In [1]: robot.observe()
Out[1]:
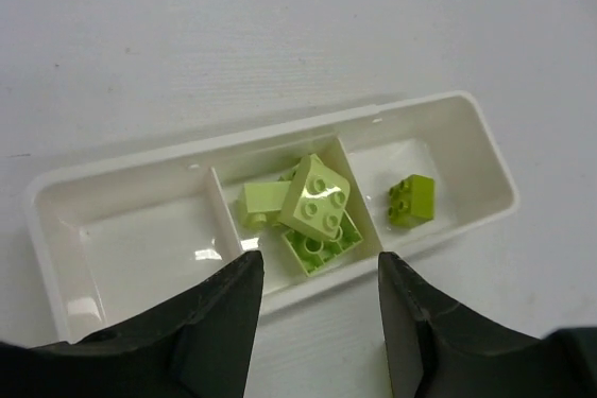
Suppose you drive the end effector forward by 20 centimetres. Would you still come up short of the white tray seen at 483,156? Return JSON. {"answer": false}
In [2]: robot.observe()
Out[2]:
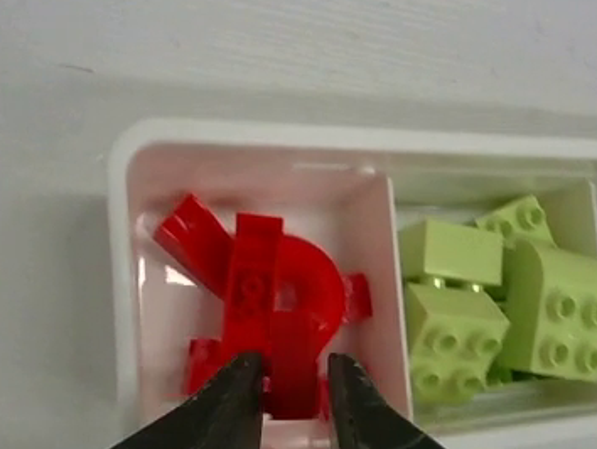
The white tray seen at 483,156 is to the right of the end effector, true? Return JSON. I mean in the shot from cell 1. {"answer": true}
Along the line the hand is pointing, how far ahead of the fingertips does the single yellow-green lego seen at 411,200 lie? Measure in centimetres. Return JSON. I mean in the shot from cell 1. {"answer_cm": 11.3}
